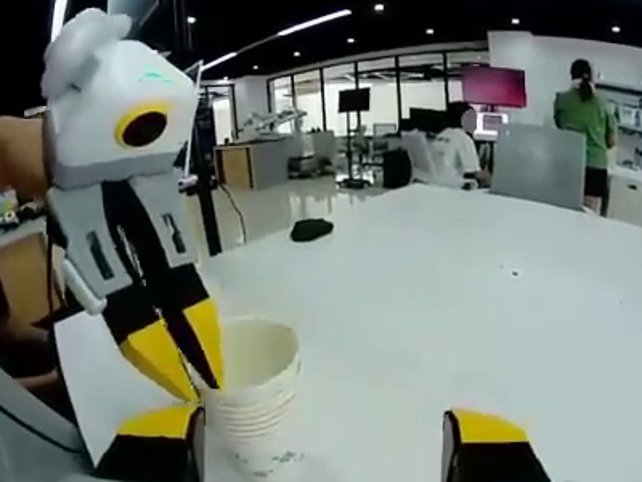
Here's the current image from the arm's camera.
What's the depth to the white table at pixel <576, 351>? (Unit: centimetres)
30
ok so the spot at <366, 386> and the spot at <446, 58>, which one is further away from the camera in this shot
spot at <446, 58>
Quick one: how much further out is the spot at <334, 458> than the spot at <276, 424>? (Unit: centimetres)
6
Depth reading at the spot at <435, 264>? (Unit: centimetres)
57
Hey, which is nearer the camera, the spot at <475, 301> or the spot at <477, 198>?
spot at <475, 301>
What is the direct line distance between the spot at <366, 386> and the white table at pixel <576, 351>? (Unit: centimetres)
26
